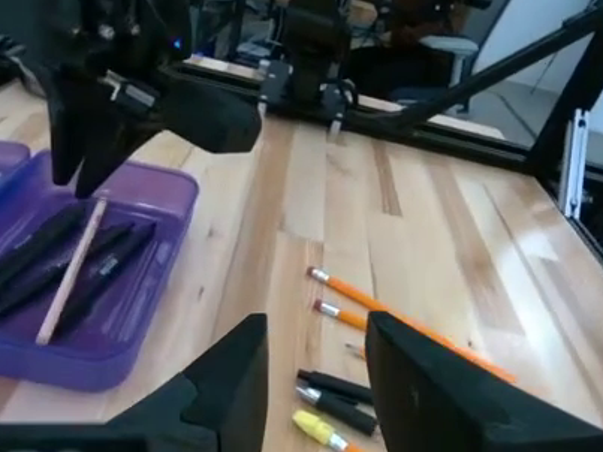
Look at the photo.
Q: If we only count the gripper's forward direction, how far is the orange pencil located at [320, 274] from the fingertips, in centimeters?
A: 27.7
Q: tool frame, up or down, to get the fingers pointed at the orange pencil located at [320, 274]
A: down
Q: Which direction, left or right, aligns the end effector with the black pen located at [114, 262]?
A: left
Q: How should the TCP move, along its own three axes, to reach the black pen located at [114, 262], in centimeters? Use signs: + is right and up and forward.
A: (-13.0, -7.2, 22.9)
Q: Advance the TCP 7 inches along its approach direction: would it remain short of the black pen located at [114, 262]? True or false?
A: True
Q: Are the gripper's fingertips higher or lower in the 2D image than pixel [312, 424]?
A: Higher
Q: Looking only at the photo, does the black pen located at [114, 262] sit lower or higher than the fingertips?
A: Higher
